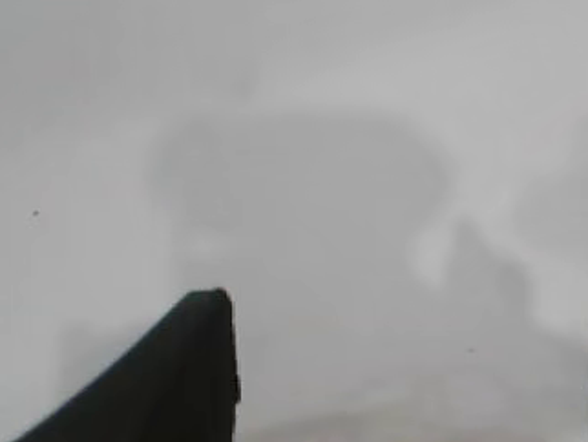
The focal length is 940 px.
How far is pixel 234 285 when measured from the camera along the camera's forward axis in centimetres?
28.7

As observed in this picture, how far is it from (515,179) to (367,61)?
5.8 centimetres

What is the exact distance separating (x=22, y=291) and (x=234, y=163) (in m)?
0.072

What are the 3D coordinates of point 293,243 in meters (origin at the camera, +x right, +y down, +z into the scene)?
(0.000, 0.007, 0.285)

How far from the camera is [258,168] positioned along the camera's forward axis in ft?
0.943

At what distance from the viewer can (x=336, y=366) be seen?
0.281m

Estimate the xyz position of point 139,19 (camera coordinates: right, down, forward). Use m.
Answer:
(-0.047, -0.063, 0.297)

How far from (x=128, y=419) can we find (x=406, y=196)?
19.6 centimetres

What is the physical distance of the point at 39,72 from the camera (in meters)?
0.300

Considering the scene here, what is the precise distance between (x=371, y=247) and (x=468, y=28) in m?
0.073

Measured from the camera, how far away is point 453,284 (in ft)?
0.911

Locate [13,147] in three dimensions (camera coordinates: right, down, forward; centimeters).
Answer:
(-8.4, -2.3, 29.9)

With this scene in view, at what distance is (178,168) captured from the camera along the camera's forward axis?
0.955 feet

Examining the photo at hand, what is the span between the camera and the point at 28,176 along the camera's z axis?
29.7 cm

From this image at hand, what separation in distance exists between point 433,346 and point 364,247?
35mm

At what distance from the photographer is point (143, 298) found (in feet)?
0.952

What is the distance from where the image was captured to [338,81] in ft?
0.940

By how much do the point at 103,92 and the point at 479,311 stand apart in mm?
132
